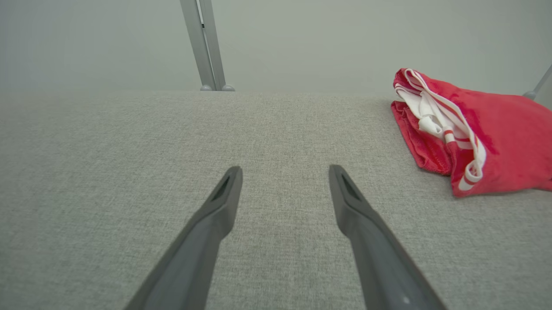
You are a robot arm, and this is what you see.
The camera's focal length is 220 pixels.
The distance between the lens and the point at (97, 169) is 8 in.
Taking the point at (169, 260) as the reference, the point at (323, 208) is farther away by 4 in.
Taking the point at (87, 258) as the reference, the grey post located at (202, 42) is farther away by 18 in.
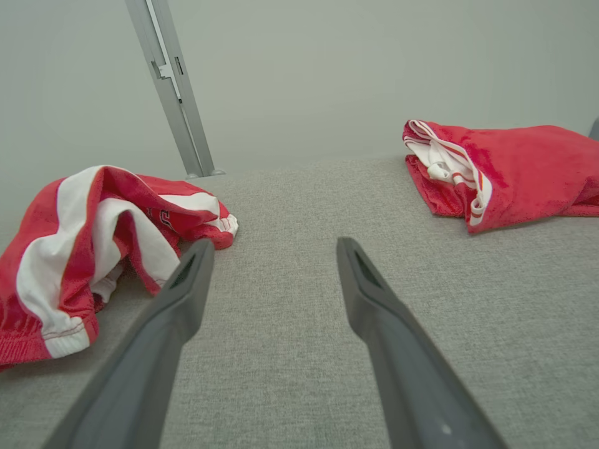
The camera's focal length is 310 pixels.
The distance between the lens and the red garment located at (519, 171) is 11 in.
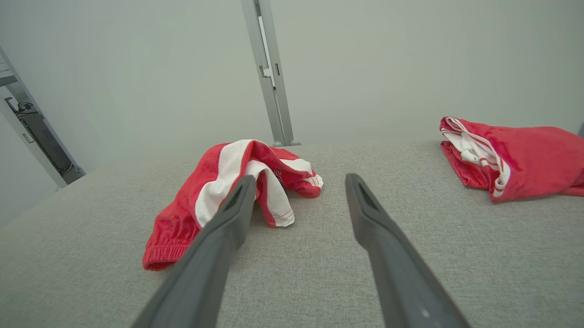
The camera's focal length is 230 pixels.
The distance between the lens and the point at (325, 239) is 9 in.
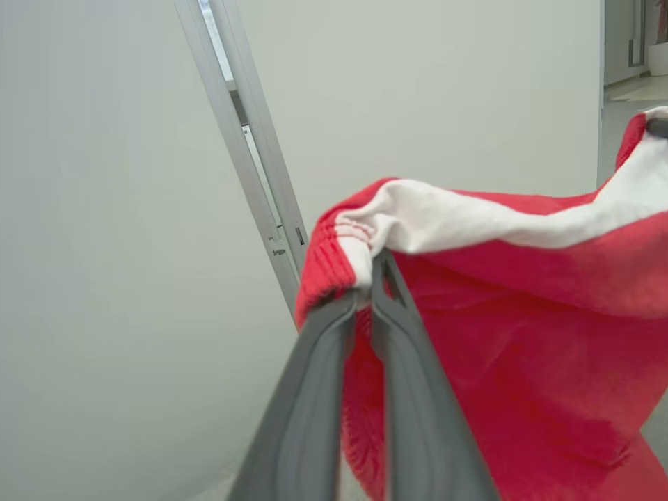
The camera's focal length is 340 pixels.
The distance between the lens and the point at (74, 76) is 17 in.
